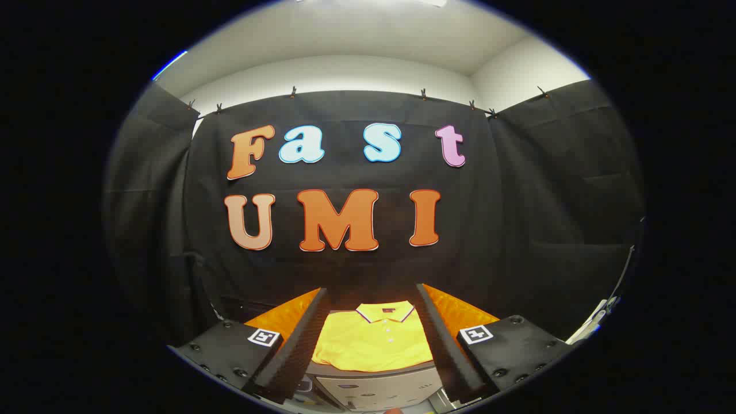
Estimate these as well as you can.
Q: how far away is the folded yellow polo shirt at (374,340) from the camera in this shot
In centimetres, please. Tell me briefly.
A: Roughly 32.4cm.
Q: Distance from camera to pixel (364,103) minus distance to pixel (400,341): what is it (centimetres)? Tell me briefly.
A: Around 59.4cm deeper.
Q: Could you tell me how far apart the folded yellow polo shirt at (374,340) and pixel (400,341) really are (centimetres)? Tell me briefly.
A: Roughly 5.8cm.
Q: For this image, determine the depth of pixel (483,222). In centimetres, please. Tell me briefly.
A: 92.6cm from the camera.
